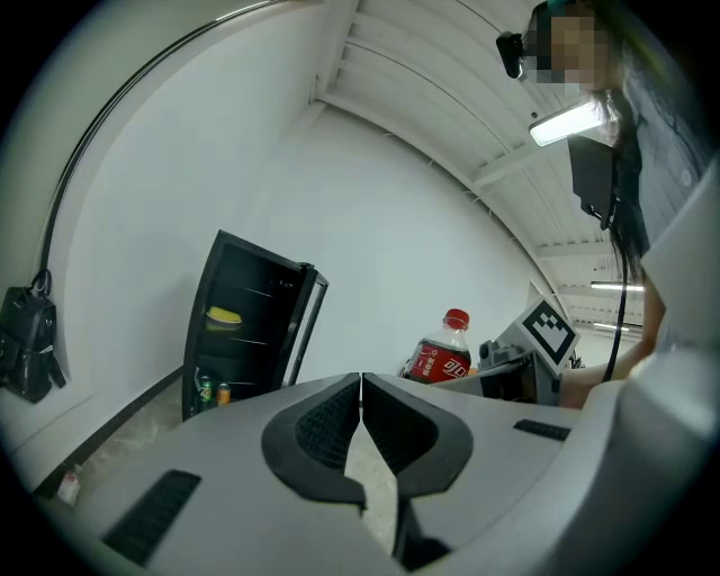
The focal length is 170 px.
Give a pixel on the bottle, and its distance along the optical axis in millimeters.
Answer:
(441, 356), 143 millimeters

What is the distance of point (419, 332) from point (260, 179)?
1978mm

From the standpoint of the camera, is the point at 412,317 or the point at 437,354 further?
the point at 412,317

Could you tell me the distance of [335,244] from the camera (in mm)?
1340

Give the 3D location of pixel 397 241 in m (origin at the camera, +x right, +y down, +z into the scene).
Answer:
(0.338, -0.437, 1.505)

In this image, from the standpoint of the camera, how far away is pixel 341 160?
1.337 m

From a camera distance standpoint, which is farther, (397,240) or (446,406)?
(397,240)

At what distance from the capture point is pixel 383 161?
4.797 ft

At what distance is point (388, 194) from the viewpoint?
147.9cm

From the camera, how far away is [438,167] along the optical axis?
1.679 m

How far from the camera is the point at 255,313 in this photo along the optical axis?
2.747ft

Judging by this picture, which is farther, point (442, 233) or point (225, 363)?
point (442, 233)

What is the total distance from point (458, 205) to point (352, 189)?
1.312 metres

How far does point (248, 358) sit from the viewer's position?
820 millimetres

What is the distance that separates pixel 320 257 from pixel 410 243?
842mm

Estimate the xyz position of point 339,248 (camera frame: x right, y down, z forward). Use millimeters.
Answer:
(-175, -332, 1349)

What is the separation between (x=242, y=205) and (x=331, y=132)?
1.105 m

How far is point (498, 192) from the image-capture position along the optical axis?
1.760 metres
